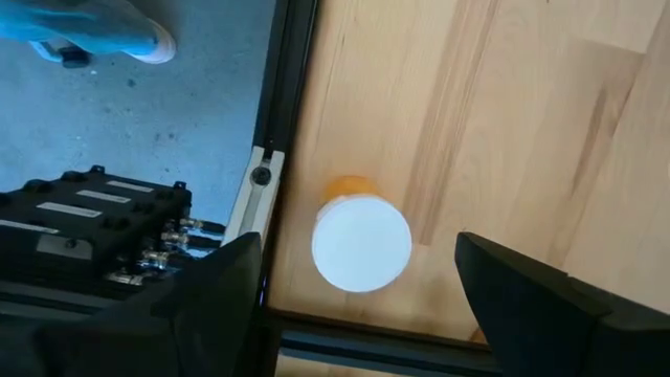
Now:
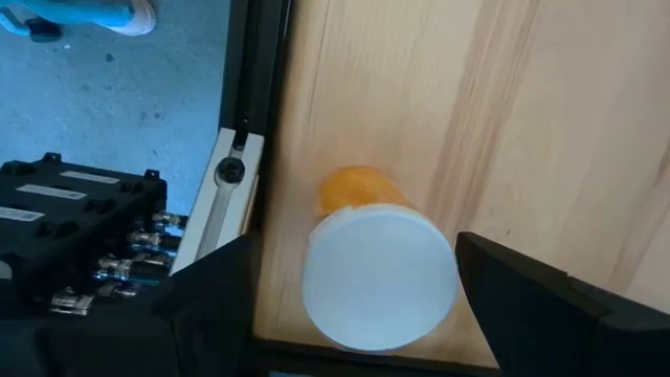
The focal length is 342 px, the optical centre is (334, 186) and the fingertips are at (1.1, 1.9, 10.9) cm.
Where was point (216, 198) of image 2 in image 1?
[251, 195]
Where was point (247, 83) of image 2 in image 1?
[275, 114]
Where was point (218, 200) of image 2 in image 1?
[252, 197]
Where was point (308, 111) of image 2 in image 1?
[317, 135]
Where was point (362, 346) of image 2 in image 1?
[353, 289]
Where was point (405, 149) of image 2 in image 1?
[385, 163]
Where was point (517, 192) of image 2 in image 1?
[470, 195]
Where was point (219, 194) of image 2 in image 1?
[253, 192]
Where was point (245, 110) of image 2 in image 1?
[271, 133]
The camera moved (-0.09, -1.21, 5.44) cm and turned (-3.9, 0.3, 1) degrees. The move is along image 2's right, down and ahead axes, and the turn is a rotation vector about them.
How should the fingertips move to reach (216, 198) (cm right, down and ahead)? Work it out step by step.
Same point in image 1: (251, 195)
Lens distortion: small
Corrected for the turn = (251, 195) rotated by (3.9, -0.3, -1) degrees = (249, 173)
Disparity in x = 249 - 216 = 33 px
Pixels from centre = 249 - 334 = -85 px
Depth = (focal length · move right - pixels from centre · move ahead) / disparity = (342 · (-0.09) - (-85) · 5.44) / 33 = (-30.78 - (-462.4)) / 33 = 431.62 / 33 = 13.1 cm
Right of the camera = (x - centre x) · depth / focal length = (216 - 334) · 13.1 / 342 = -4.5 cm
Down from the camera = (y - centre y) · depth / focal length = (198 - 186) · 13.1 / 342 = 0.5 cm
Offset = (right, down, depth) - fingertips = (-4.5, 0.5, 13.1) - (1.1, 1.9, 10.9) = (-5.6, -1.4, 2.2) cm
Would closing now pinch that exact spot? no
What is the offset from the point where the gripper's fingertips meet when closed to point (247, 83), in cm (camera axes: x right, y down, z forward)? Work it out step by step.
Same point in image 1: (275, 114)
Lens distortion: small
Corrected for the turn = (275, 114) rotated by (3.9, -0.3, -1) degrees = (271, 90)
Disparity in x = 271 - 247 = 24 px
Pixels from centre = 271 - 334 = -63 px
Depth = (focal length · move right - pixels from centre · move ahead) / disparity = (342 · (-0.09) - (-63) · 5.44) / 24 = (-30.78 - (-342.72)) / 24 = 311.94 / 24 = 13.0 cm
Right of the camera = (x - centre x) · depth / focal length = (247 - 334) · 13.0 / 342 = -3.3 cm
Down from the camera = (y - centre y) · depth / focal length = (83 - 186) · 13.0 / 342 = -3.9 cm
Offset = (right, down, depth) - fingertips = (-3.3, -3.9, 13.0) - (1.1, 1.9, 10.9) = (-4.4, -5.8, 2.1) cm
Would closing now pinch that exact spot? no
